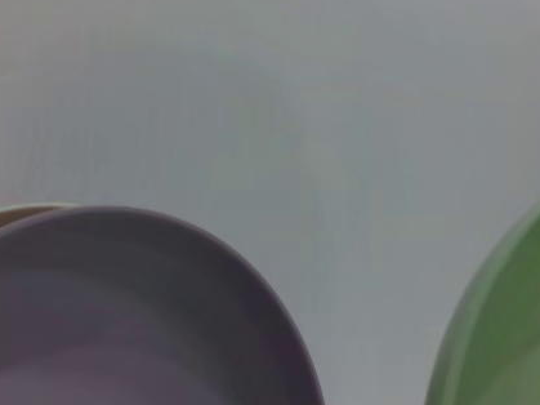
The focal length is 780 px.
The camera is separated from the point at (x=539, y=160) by 594 mm.
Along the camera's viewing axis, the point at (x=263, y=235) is 503 mm out.
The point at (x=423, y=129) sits 553 mm from the camera.
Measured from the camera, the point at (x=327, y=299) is 522 mm away.
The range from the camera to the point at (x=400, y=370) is 546 mm.
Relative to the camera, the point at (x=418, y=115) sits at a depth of 552 mm.
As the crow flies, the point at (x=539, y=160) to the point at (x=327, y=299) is 198 mm.
